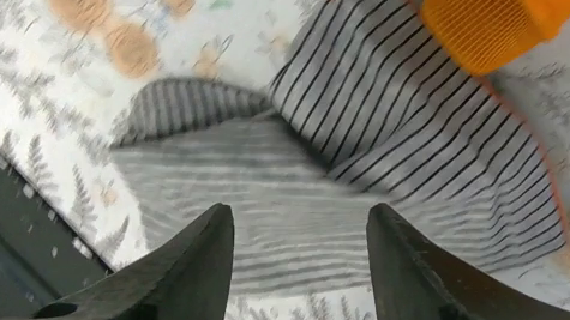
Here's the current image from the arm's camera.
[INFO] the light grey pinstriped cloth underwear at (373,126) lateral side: right
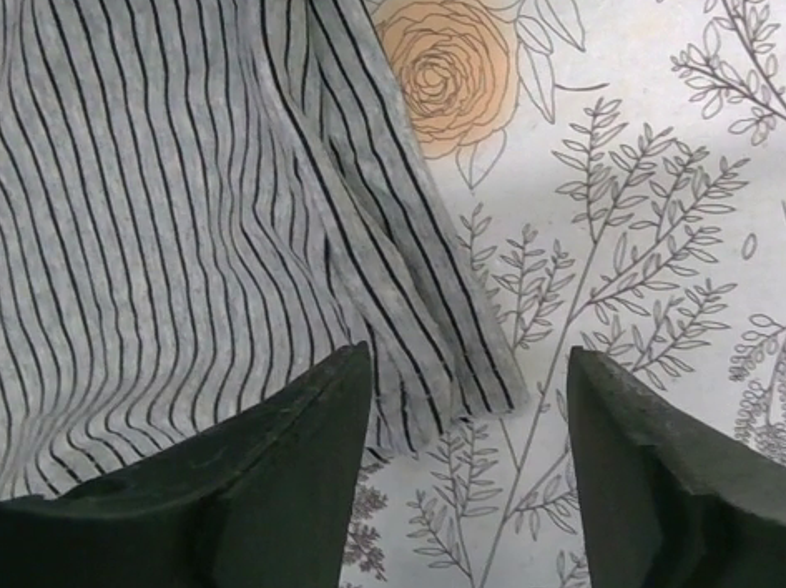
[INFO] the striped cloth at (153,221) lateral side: left
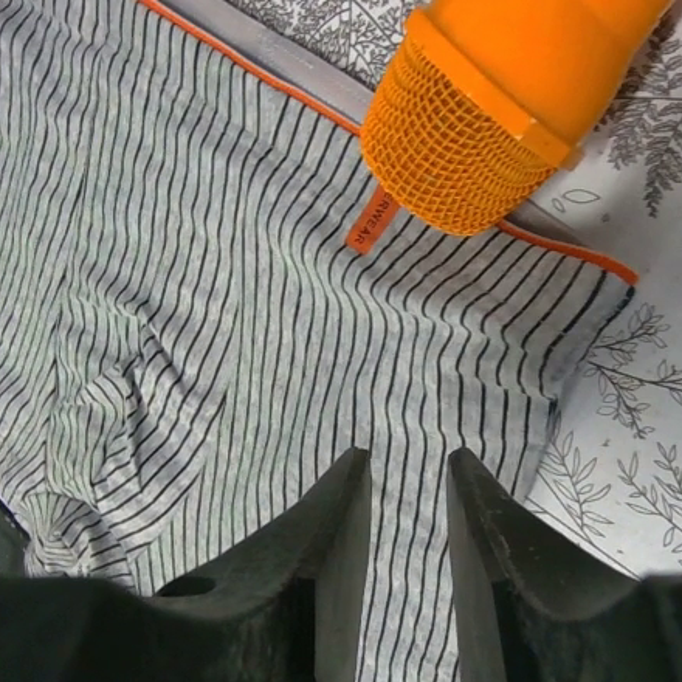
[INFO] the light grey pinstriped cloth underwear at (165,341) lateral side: left
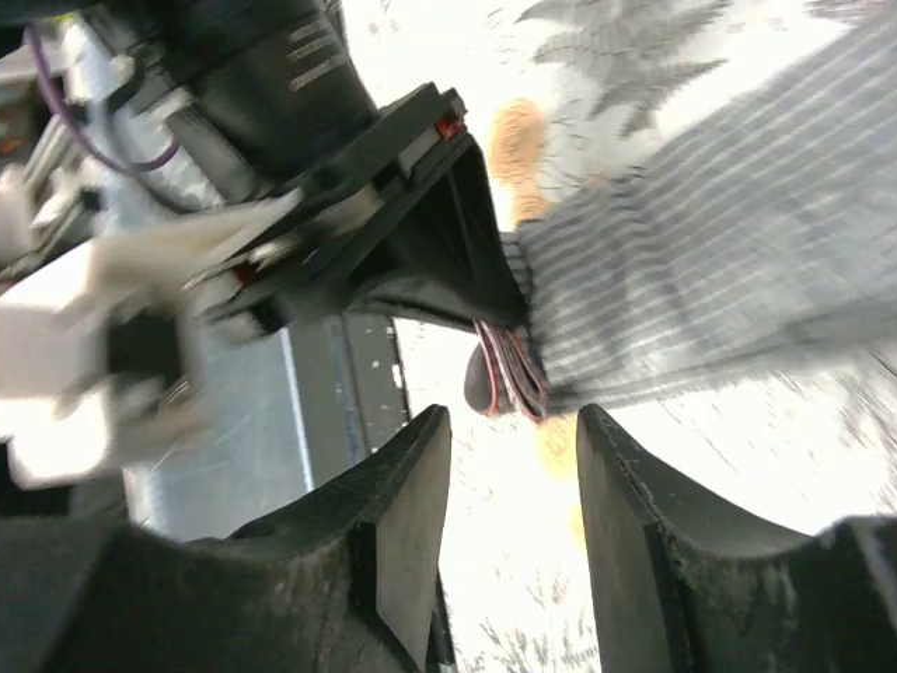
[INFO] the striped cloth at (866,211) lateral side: right
